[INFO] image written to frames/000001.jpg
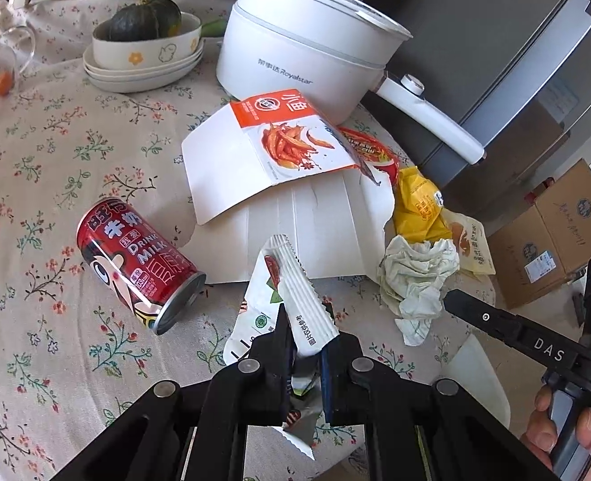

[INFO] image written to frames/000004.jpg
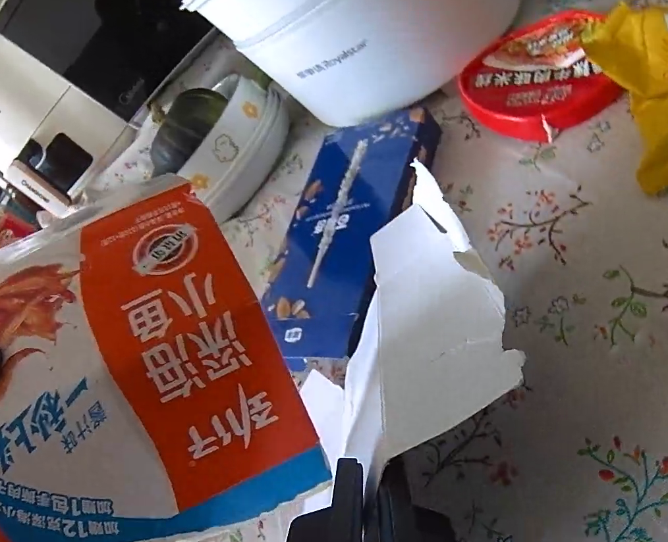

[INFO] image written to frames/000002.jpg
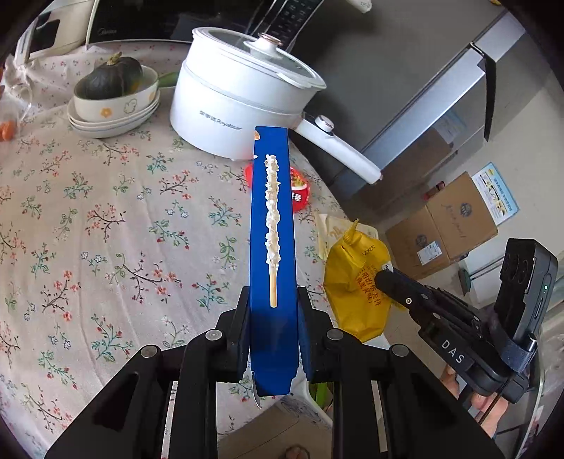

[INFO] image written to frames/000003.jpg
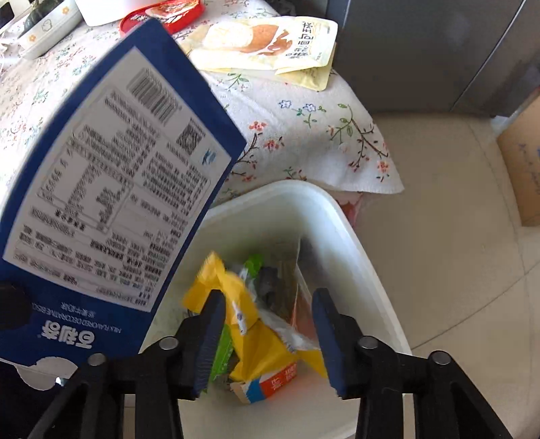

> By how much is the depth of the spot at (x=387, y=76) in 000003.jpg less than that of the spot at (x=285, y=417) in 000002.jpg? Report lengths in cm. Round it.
6 cm
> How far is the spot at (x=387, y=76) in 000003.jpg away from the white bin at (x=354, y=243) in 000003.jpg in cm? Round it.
40 cm
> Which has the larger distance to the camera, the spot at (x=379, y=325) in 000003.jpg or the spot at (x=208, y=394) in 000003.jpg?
The spot at (x=208, y=394) in 000003.jpg
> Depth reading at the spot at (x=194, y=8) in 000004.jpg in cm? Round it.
32 cm
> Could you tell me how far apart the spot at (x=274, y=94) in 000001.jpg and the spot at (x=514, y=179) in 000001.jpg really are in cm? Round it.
81 cm
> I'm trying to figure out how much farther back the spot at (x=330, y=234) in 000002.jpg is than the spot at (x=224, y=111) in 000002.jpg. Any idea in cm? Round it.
12 cm
